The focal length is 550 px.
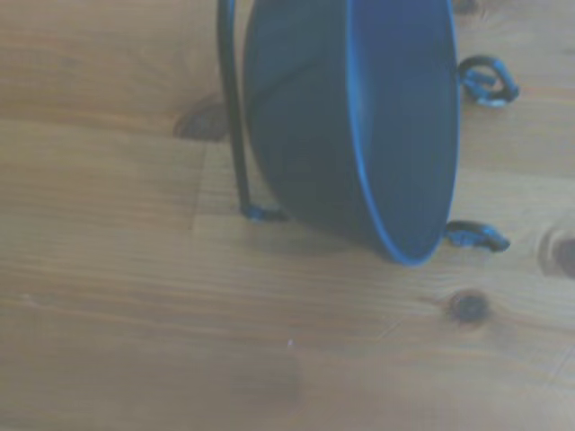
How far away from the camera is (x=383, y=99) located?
275 mm

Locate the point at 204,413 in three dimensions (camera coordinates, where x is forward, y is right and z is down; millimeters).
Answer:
(246, -36, 87)

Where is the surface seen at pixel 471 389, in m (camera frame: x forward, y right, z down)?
(0.247, 0.082, 0.076)

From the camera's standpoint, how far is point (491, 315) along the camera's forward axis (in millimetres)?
254

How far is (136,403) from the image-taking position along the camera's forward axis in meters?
0.25

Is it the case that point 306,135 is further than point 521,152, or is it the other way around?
point 521,152

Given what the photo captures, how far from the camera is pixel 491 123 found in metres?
0.28

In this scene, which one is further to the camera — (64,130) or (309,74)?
(64,130)

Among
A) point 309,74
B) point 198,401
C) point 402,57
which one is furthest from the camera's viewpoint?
point 402,57

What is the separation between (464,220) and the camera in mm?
264

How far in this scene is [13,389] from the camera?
0.820 feet

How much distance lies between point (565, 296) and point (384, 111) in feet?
0.40

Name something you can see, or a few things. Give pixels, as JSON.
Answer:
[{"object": "bowl", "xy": [359, 125]}, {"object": "rack", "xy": [233, 108]}]

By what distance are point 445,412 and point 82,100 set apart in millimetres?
229

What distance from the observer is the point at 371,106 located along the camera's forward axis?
27.6 centimetres

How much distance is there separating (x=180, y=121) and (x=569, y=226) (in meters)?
0.19

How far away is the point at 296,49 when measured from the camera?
6.44 inches

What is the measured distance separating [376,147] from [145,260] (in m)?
0.12
